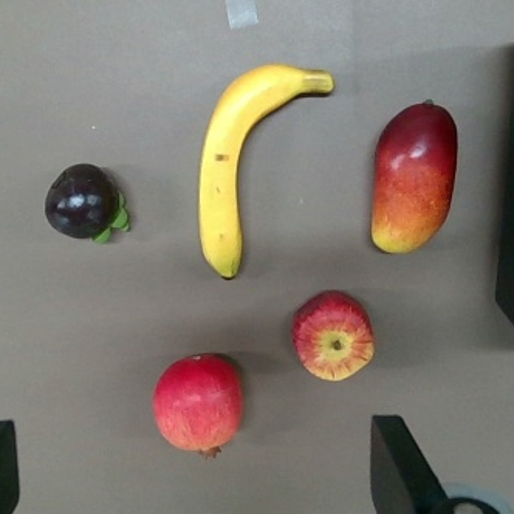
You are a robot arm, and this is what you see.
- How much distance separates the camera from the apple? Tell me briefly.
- 476 mm or so.
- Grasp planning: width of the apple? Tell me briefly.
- Around 63 mm across.
